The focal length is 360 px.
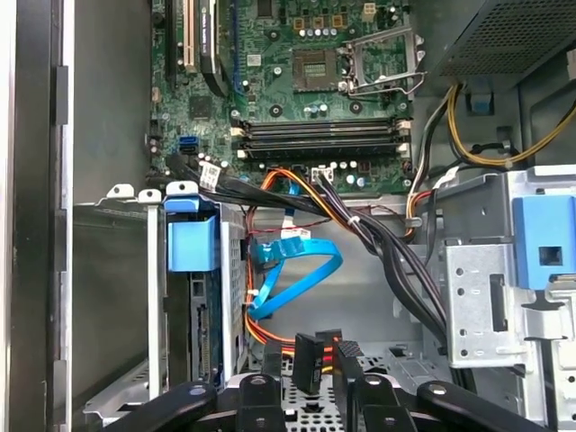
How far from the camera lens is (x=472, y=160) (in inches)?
11.50

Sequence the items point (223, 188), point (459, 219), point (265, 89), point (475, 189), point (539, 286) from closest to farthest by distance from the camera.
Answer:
point (539, 286)
point (475, 189)
point (459, 219)
point (223, 188)
point (265, 89)

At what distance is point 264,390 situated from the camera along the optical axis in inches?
4.31

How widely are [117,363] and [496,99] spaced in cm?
40.1

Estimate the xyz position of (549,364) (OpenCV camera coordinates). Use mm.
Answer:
(131, 72, 176)

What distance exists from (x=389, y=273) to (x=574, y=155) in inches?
6.81

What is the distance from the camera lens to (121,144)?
28.2 centimetres

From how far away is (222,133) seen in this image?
33.6cm

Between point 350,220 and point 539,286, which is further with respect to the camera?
point 350,220

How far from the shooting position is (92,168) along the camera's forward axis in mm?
238

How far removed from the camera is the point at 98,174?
0.806 feet

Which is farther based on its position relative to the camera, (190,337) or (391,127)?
(391,127)

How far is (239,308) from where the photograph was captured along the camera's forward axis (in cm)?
23.5

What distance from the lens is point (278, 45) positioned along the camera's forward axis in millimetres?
340

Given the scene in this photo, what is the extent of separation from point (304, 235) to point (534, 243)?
0.15 m

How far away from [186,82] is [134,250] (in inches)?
6.47

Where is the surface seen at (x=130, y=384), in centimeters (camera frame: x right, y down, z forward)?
(-9.9, 10.5, 22.6)

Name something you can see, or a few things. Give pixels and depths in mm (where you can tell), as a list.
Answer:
- looped blue flat cable (297, 271)
- disk (191, 244): 190 mm
- black cable plug (306, 359)
